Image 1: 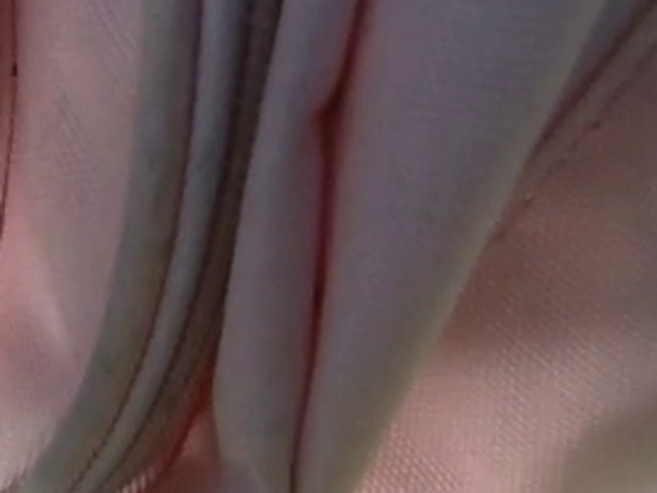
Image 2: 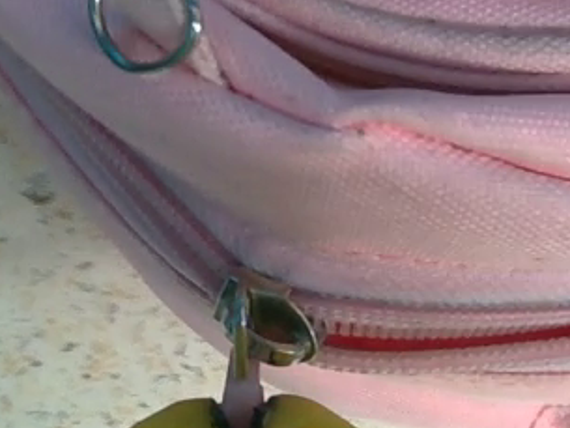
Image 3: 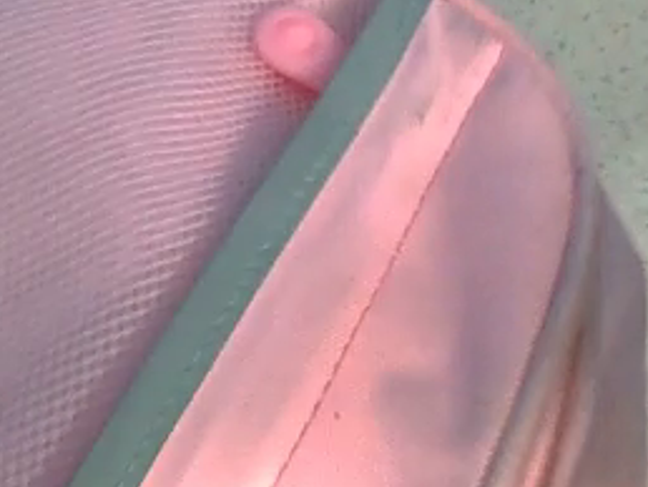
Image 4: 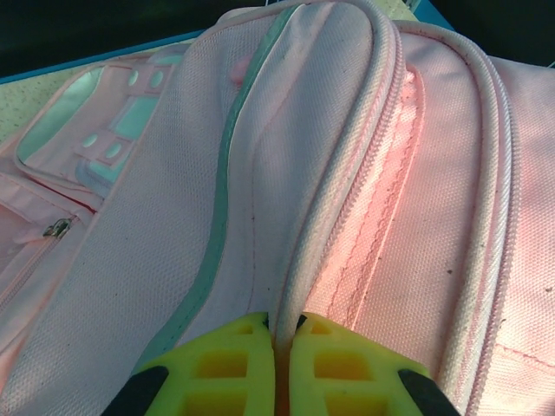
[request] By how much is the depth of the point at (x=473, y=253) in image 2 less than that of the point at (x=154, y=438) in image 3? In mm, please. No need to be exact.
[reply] 84 millimetres
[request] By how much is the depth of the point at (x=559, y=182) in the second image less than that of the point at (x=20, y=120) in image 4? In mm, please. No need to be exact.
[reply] 254 millimetres
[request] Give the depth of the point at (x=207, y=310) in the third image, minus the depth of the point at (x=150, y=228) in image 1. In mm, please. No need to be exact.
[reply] 110 millimetres
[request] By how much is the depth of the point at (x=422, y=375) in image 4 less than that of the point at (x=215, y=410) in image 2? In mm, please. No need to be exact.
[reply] 27 millimetres
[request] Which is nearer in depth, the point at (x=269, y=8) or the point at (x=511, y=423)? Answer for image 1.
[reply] the point at (x=269, y=8)
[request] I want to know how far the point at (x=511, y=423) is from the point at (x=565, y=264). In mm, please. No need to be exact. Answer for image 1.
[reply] 16 millimetres
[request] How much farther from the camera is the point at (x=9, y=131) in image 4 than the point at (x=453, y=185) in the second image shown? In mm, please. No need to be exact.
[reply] 248 millimetres
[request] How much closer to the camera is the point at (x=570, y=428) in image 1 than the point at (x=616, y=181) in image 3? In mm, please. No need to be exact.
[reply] 301 millimetres
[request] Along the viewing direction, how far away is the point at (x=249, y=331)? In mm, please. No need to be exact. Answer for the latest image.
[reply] 79 millimetres
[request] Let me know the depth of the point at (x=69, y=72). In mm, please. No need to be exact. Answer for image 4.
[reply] 377 millimetres
